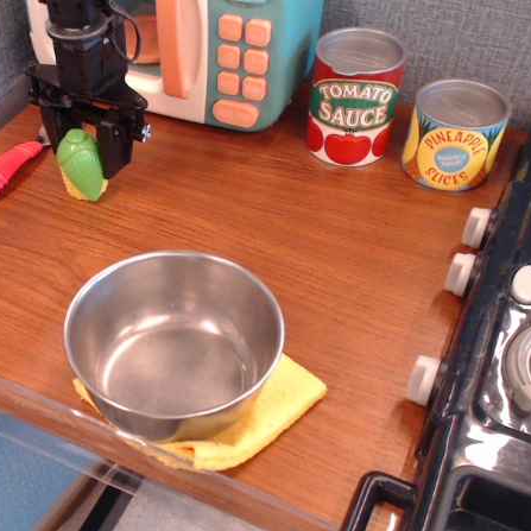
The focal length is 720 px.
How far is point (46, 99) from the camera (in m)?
0.518
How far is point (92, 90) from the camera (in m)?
0.490
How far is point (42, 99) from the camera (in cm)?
51.8
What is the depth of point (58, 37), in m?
0.460
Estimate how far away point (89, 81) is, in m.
0.485
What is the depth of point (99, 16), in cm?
47.3
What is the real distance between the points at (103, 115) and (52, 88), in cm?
4.6
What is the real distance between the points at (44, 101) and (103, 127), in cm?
5.3
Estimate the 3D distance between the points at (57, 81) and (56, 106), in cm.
1.9
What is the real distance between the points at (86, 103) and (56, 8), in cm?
7.9
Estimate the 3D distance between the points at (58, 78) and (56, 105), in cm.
2.5
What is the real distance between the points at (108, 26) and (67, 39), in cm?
3.5
